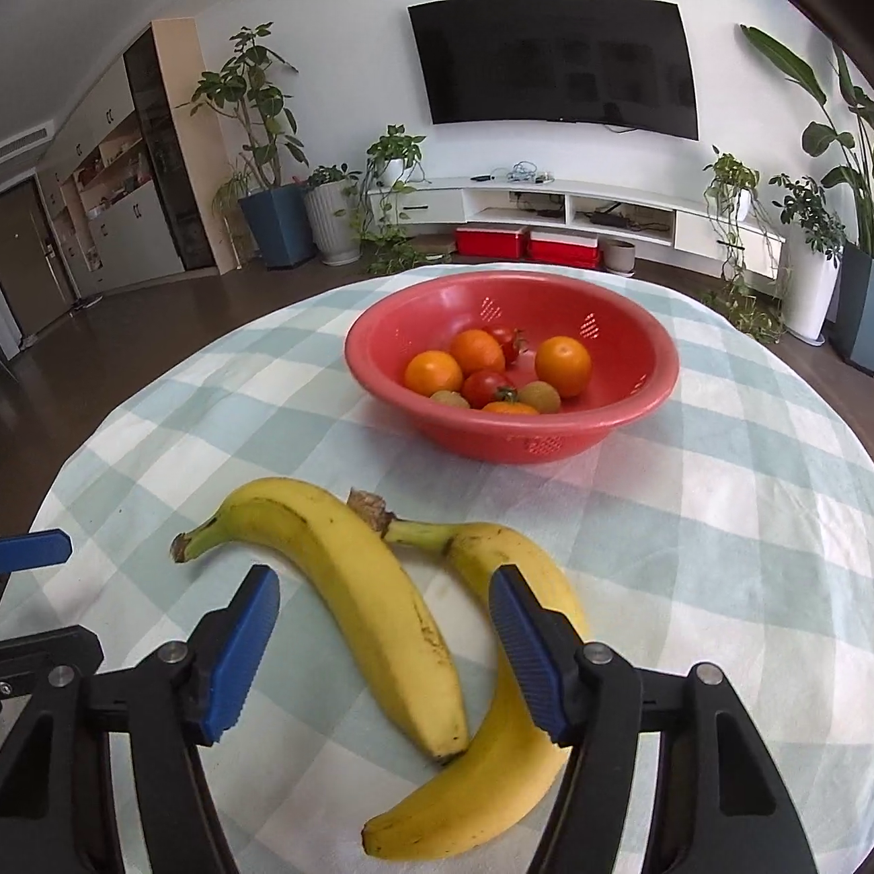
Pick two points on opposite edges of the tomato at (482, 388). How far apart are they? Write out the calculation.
Physical span ≈ 2.9 cm
Opposite edges: (462, 395), (509, 381)
Span in pixels = sqrt((509 - 462)^2 + (395 - 381)^2) = 49 px
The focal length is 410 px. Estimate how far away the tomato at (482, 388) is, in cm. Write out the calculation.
Depth = focal length * physical span / span in pixels = 410 * 2.9 / 49 = 24.3 cm
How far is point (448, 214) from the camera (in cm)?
169.4
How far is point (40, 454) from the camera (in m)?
1.458
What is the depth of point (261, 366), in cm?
34.3
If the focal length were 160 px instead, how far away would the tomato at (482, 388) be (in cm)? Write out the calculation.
Depth = focal length * physical span / span in pixels = 160 * 2.9 / 49 = 9.5 cm
